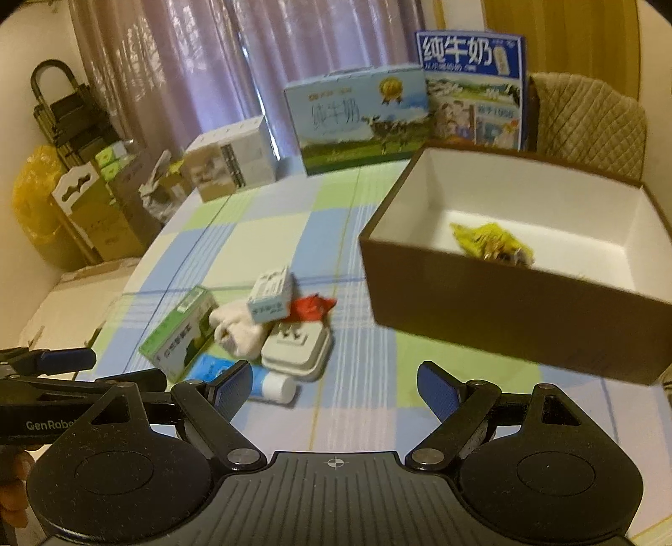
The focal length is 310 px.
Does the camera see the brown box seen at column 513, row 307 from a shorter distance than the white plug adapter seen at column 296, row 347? Yep
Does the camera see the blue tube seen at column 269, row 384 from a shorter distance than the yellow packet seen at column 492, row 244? Yep
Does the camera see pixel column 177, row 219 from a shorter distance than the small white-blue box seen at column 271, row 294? Nope
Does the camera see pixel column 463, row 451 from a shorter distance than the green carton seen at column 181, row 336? Yep
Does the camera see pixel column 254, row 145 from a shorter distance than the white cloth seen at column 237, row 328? Nope
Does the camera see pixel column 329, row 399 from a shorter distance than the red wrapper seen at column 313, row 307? Yep
